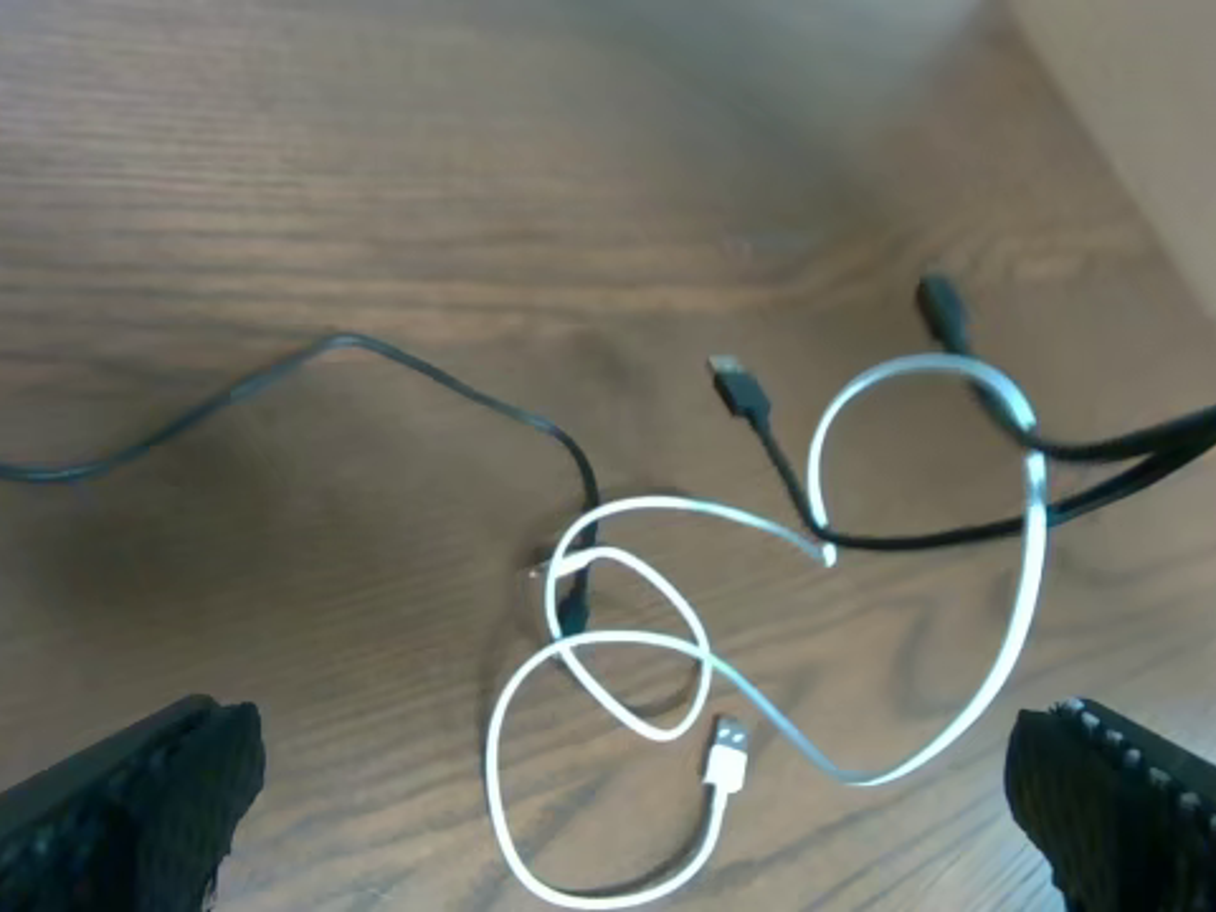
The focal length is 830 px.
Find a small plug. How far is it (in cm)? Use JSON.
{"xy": [728, 748], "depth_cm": 32.6}
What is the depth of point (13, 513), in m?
0.25
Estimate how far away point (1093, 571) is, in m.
0.50
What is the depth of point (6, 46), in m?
0.31
